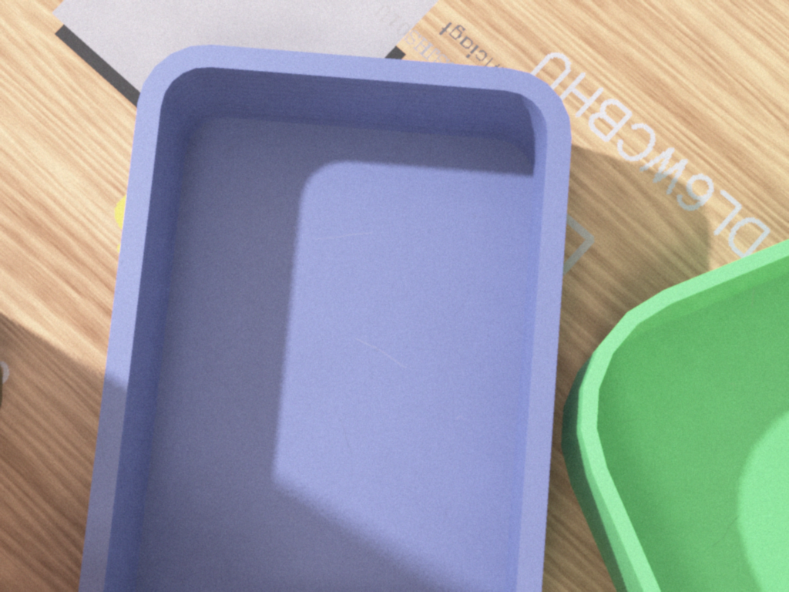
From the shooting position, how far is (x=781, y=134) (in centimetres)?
43.0

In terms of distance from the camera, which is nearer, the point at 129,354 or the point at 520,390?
the point at 129,354

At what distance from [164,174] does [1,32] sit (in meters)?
0.080

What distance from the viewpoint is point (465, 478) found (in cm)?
41.0

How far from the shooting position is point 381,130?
42.8cm

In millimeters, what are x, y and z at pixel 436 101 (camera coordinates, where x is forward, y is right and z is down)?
(398, 11, -51)

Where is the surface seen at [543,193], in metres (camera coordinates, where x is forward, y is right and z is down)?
(0.381, 0.037, -0.026)

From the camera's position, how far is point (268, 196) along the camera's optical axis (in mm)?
424

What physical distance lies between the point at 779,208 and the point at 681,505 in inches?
3.48

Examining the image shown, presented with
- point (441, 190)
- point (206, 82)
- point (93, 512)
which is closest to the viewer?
point (93, 512)

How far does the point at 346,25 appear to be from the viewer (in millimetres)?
437

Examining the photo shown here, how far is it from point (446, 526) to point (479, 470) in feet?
0.058

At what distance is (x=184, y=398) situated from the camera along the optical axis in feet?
1.359

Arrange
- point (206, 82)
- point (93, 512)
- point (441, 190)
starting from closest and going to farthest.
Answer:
point (93, 512), point (206, 82), point (441, 190)

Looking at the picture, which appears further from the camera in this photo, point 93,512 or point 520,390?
point 520,390

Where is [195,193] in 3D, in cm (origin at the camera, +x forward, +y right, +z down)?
(42.5, -5.6, -2.9)

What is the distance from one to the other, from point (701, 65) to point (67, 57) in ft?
0.597

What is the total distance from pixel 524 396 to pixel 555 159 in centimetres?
6.1

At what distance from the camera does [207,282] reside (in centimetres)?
42.0

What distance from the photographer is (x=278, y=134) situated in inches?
16.84

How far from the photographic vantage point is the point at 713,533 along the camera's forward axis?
1.334 ft

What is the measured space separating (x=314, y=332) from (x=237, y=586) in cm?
7.2
